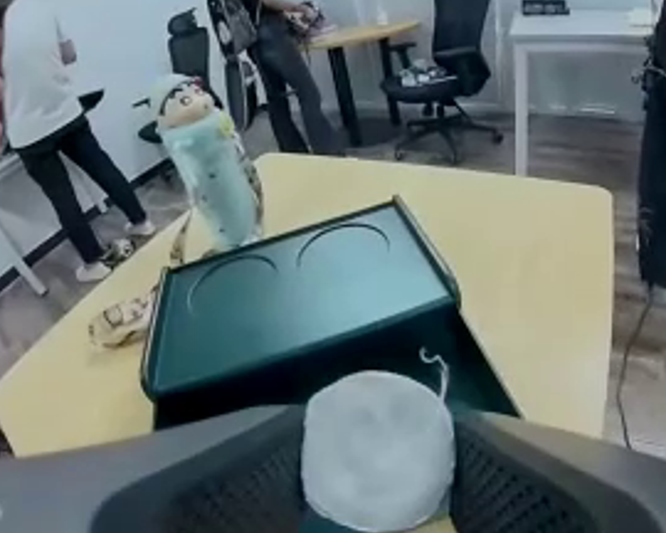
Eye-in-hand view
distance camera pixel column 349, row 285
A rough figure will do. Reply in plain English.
Approximately 0.3 m.
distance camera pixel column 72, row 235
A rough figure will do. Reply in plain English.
Approximately 1.7 m.
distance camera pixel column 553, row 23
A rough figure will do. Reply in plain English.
Approximately 1.2 m.
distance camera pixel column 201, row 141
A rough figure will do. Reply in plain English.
Approximately 0.4 m.
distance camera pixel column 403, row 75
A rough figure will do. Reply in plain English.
Approximately 1.8 m.
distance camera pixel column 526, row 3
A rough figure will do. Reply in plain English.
Approximately 1.5 m.
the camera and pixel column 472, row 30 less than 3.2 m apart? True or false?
True.
